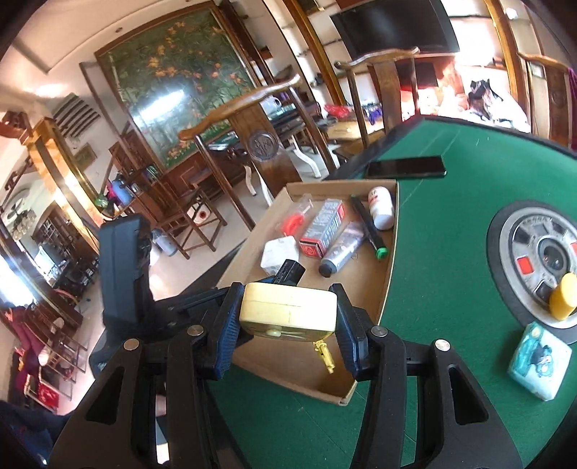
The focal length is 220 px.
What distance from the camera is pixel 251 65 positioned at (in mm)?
2602

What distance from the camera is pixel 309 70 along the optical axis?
243.5cm

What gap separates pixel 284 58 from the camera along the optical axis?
2566 mm

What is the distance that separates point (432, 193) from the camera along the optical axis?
299 mm

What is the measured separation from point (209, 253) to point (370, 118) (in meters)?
2.11

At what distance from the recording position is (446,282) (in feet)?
0.64

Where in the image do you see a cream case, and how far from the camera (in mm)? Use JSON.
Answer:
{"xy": [289, 310], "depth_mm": 95}

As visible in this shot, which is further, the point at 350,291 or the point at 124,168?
the point at 124,168

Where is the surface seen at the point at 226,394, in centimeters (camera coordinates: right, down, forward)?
(-6.9, 18.4, 20.4)

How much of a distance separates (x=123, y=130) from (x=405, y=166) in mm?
3248

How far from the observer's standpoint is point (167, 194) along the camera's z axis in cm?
210.4

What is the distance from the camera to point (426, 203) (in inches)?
11.48

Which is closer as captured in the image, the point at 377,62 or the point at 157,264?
the point at 377,62

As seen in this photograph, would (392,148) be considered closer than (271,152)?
Yes

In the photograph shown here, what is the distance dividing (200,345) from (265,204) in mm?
2139

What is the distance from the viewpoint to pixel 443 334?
0.520 feet

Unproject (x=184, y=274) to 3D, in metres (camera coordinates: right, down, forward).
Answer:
(-0.960, 0.363, 1.935)

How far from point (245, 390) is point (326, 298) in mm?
188
